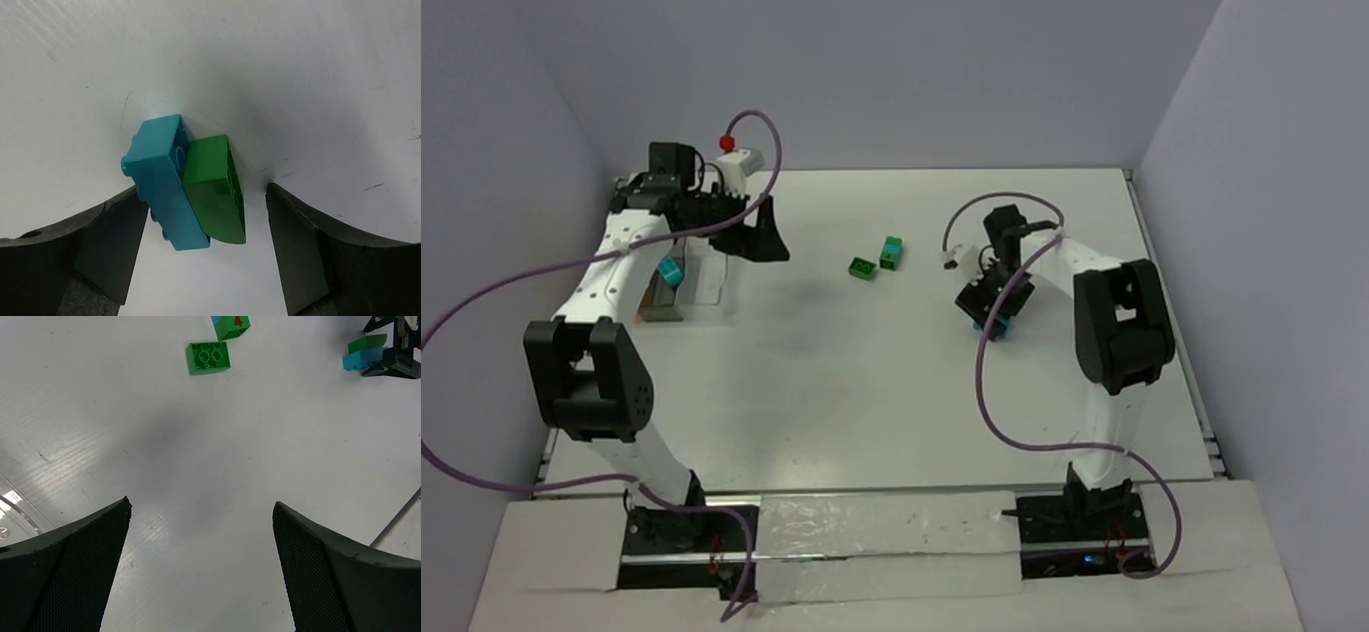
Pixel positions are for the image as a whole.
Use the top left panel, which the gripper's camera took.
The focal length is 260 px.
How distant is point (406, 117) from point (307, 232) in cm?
8.3

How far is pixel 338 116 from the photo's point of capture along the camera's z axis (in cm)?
12.0

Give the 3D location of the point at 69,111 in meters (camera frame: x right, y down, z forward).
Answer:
(-0.071, -0.021, 0.123)

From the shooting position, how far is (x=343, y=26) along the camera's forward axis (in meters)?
0.097

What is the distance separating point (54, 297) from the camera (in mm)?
67

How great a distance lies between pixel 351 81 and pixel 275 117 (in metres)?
0.035

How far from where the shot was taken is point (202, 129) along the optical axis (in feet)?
0.418

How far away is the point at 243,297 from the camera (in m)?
0.241

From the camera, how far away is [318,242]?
2.86 inches

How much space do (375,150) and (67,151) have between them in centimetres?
16.3

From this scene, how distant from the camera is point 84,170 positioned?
14.7 centimetres

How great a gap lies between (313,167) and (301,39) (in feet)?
0.223

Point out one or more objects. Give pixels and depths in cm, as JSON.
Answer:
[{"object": "teal brick", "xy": [164, 183], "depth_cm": 10.9}]

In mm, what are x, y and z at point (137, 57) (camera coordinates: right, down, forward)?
(-32, -41, 107)

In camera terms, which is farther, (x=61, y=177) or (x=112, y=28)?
(x=61, y=177)

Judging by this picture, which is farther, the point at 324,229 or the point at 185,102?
the point at 185,102

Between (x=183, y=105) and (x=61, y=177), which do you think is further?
(x=61, y=177)

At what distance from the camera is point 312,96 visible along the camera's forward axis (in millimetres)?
114
